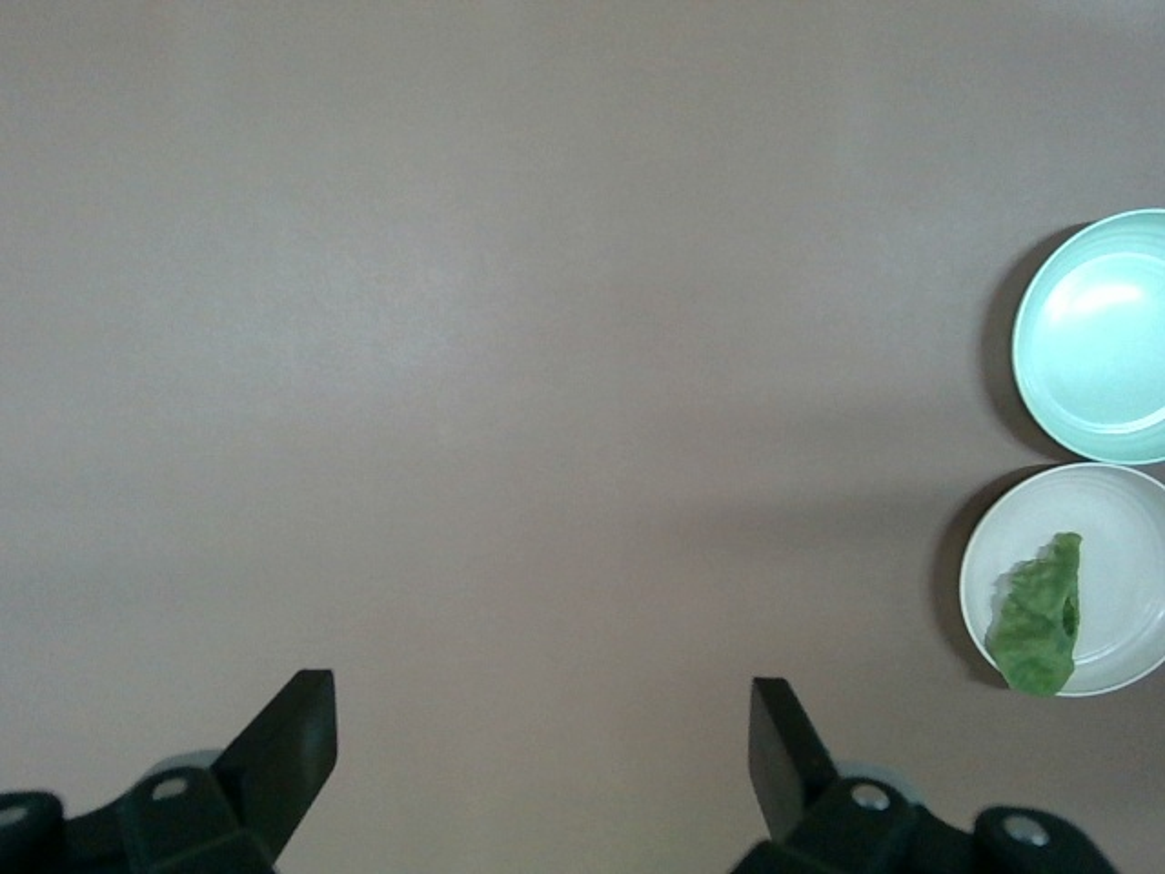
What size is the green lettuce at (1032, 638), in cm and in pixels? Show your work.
Physical size: about 12.0 cm
Edge pixels: (1025, 691), (1045, 547)
Size in the image = sqrt((1045 - 1025)^2 + (691 - 547)^2) = 145 px
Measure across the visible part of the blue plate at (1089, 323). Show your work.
Physical size: about 18.1 cm
Edge pixels: (1088, 226), (1088, 457)
Size in the image = 457 - 226 = 231 px
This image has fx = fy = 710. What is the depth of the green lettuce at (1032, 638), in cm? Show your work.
Distance from the camera = focal length * physical size / size in the image = 710 * 12.0 / 145 = 58.8 cm
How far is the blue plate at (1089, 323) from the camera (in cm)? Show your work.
Distance from the camera = focal length * physical size / size in the image = 710 * 18.1 / 231 = 55.6 cm
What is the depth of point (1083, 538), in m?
0.587
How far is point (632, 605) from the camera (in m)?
0.606
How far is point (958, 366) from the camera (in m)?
0.577
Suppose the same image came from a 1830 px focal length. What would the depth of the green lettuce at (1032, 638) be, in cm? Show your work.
Distance from the camera = focal length * physical size / size in the image = 1830 * 12.0 / 145 = 151.4 cm
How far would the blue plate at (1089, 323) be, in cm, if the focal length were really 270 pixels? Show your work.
Distance from the camera = focal length * physical size / size in the image = 270 * 18.1 / 231 = 21.2 cm
